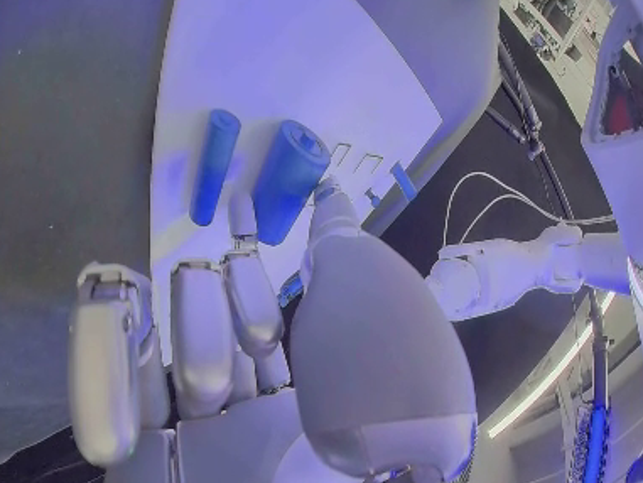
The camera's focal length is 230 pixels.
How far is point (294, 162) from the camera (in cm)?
11.0
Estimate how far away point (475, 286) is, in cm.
30.8
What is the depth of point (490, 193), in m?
0.542
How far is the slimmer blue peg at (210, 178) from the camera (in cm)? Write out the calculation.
Physical span ≈ 4.9 cm
Endpoints: (199, 225), (227, 112)
Span in the image = √((227 - 199)² + (225 - 112)²) = 116 px
Depth = focal length · physical span / span in the image = 230 · 4.9 / 116 = 9.7 cm
